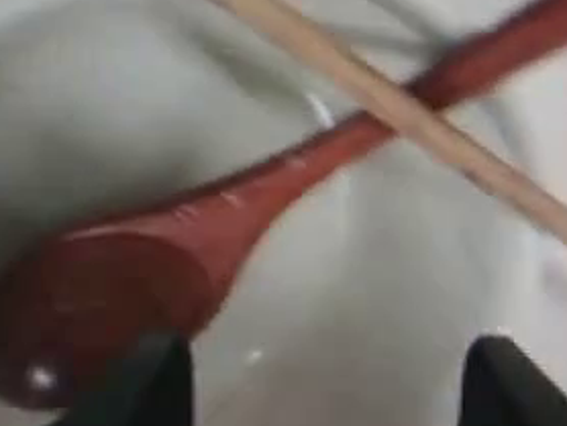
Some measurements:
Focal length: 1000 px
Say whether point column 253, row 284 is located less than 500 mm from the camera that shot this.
yes

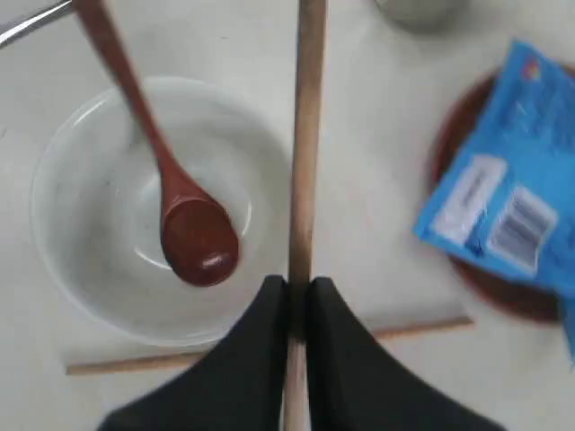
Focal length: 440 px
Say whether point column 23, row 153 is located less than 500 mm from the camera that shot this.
yes

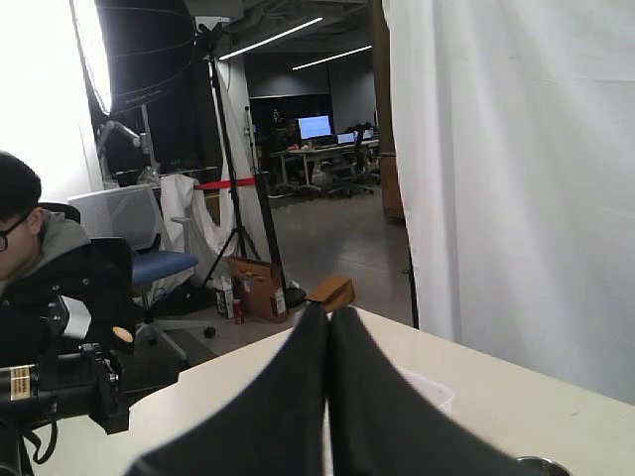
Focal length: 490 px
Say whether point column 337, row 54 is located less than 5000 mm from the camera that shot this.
no

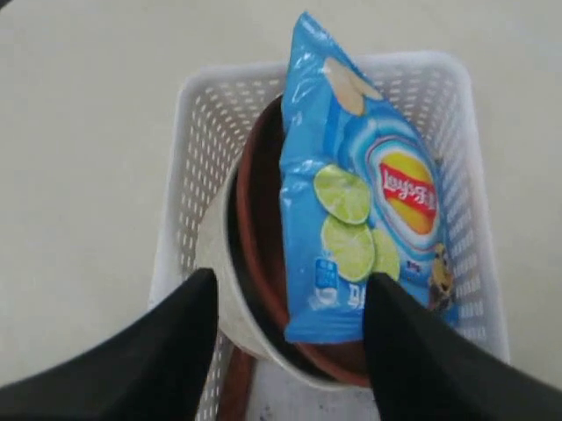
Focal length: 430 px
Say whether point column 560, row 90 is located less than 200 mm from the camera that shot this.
no

